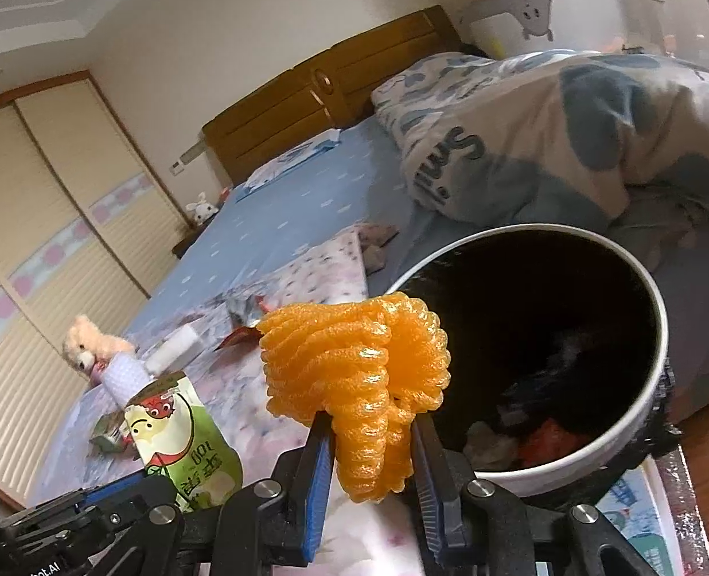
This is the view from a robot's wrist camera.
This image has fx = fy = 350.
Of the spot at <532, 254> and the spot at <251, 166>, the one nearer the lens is the spot at <532, 254>.
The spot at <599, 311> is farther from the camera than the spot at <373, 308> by 0.115 m.
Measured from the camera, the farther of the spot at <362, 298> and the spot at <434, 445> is the spot at <362, 298>.
